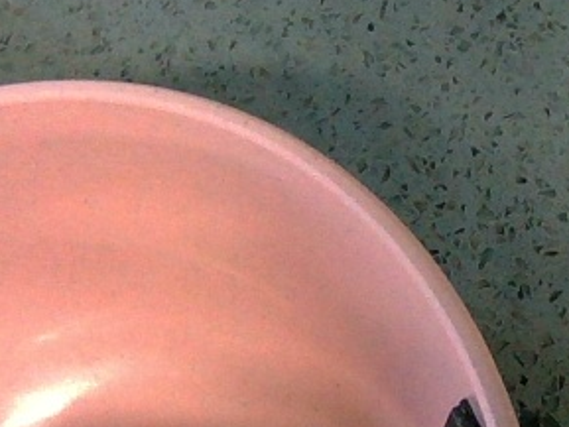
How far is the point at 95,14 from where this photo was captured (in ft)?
0.639

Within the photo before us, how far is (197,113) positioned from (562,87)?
0.286 feet

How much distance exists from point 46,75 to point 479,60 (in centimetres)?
9.9

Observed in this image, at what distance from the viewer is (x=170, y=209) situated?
125 mm

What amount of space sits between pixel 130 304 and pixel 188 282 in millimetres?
13

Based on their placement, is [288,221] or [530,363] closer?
[288,221]

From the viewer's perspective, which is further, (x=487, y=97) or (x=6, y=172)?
(x=487, y=97)

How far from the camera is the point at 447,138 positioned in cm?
15.8

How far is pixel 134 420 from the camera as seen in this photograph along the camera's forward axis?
144 mm

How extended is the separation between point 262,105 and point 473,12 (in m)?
0.050

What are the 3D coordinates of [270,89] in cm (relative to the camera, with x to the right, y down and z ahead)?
(-0.2, -2.7, 17.5)

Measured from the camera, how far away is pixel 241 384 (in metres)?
0.138

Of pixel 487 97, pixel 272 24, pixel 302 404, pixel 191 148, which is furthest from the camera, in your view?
pixel 272 24

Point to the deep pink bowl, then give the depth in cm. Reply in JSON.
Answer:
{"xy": [73, 422], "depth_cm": 14.7}

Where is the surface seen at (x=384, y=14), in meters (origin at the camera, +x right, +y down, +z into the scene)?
(0.022, -0.044, 0.174)

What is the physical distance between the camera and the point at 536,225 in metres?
0.146

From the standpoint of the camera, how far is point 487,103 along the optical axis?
159mm

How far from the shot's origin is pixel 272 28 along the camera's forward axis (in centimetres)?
18.0
